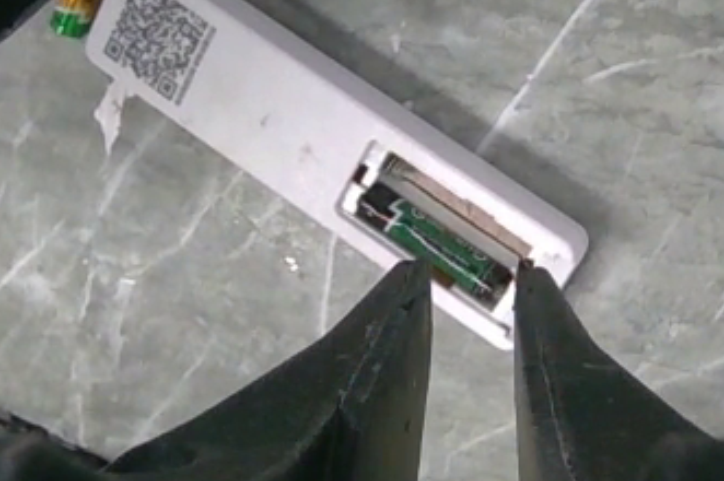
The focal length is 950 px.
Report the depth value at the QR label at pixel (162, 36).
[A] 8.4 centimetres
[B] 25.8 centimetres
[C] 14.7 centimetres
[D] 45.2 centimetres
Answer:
[B] 25.8 centimetres
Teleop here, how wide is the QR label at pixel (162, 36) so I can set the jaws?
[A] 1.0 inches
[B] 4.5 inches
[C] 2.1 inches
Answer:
[A] 1.0 inches
